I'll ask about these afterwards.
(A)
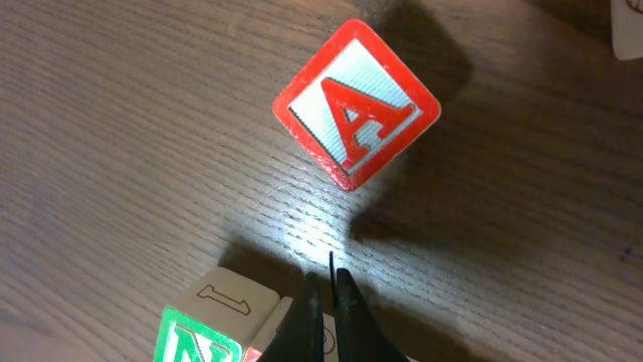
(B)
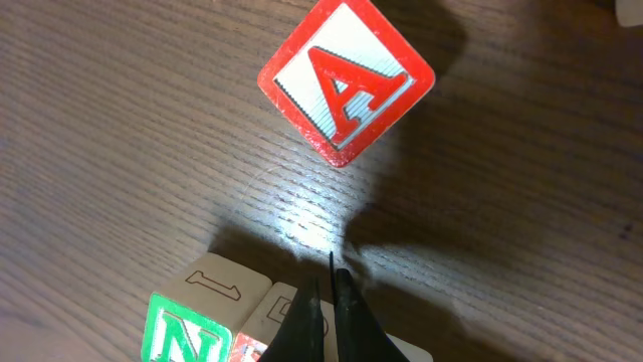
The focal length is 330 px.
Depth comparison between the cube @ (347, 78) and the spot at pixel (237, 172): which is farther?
The spot at pixel (237, 172)

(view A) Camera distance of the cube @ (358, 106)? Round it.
8 centimetres

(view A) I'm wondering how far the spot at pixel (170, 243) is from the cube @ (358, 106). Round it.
10 centimetres

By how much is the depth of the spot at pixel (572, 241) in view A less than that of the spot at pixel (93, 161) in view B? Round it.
4 centimetres

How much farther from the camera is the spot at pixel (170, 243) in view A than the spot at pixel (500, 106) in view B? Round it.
4 centimetres

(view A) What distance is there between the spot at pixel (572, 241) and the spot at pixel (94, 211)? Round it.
18 centimetres

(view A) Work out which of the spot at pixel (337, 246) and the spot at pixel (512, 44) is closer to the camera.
The spot at pixel (512, 44)

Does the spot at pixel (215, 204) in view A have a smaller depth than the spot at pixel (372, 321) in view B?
No

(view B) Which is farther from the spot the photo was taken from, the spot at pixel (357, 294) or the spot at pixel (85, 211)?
The spot at pixel (85, 211)

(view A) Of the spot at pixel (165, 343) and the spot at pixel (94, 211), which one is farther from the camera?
The spot at pixel (94, 211)

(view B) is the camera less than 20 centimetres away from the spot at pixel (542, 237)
Yes

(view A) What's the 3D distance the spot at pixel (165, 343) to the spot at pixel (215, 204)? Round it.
5 centimetres

